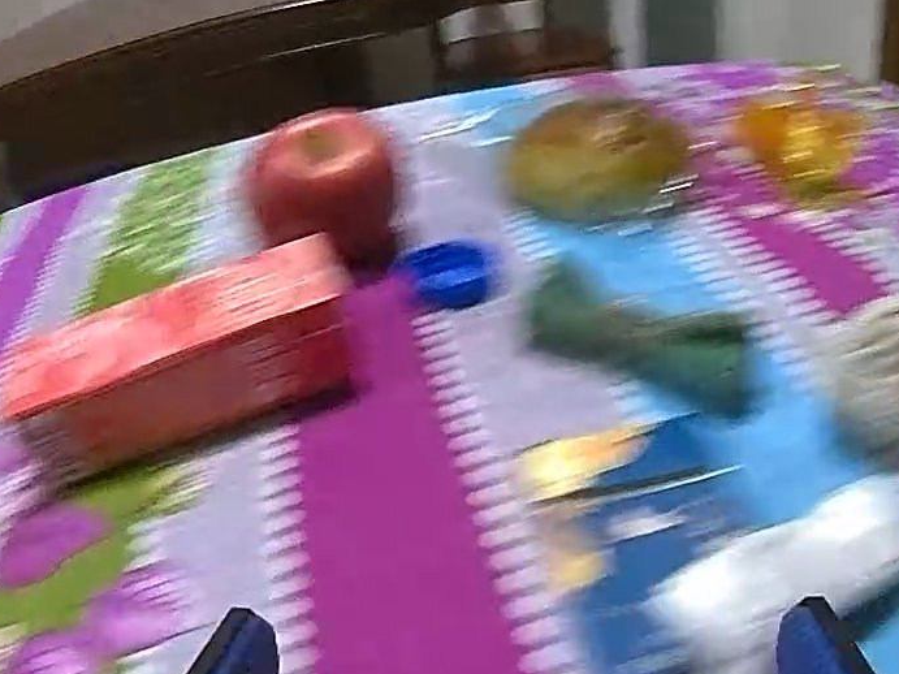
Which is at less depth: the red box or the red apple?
the red box
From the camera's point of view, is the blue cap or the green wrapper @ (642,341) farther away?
the blue cap
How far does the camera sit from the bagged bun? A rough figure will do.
38 centimeters
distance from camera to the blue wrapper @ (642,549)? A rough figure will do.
21 centimeters
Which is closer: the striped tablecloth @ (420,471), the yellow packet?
the striped tablecloth
